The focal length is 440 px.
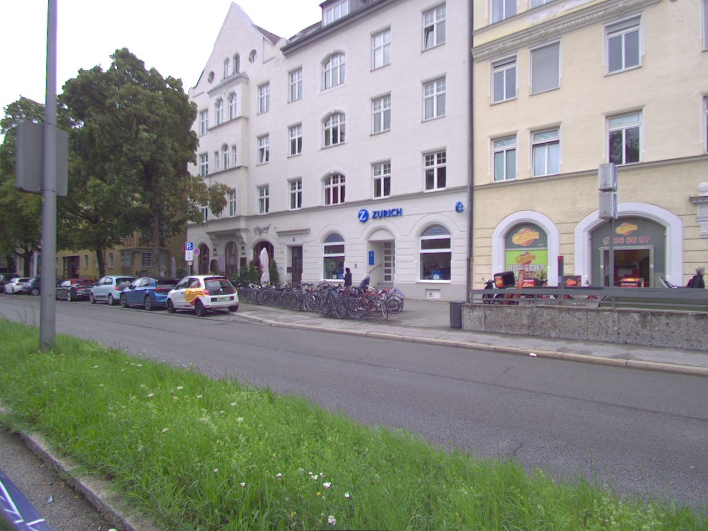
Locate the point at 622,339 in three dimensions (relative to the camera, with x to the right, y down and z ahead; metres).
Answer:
(5.59, 1.50, 9.26)

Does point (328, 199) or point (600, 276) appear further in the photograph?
point (328, 199)

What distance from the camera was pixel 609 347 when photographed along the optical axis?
9.00 meters

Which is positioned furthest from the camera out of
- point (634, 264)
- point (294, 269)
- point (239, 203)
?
point (239, 203)

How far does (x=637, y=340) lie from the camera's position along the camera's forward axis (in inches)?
358

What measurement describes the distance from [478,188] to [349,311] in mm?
9195

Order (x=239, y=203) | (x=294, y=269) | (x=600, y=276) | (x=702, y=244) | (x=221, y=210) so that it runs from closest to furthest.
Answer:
(x=702, y=244) → (x=600, y=276) → (x=221, y=210) → (x=294, y=269) → (x=239, y=203)

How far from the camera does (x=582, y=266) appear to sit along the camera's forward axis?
17.4 meters

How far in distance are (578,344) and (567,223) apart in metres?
9.75

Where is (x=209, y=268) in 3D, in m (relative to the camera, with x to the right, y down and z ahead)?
(-11.48, 0.22, 34.88)

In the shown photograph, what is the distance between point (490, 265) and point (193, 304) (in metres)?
12.8

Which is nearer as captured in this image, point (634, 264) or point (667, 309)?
point (667, 309)

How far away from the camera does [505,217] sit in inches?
763

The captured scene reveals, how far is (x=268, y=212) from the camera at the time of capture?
3381cm

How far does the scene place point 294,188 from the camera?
29.0m

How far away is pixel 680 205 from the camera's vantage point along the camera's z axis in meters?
15.4

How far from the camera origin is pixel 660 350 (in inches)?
336

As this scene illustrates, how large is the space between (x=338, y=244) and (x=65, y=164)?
1953 cm

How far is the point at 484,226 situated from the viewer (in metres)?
20.0

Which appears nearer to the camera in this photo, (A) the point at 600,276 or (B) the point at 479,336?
(B) the point at 479,336

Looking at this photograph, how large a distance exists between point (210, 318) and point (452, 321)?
9.42 metres

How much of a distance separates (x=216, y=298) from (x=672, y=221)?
663 inches

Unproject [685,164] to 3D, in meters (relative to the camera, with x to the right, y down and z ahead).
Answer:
(11.43, -3.37, 15.35)
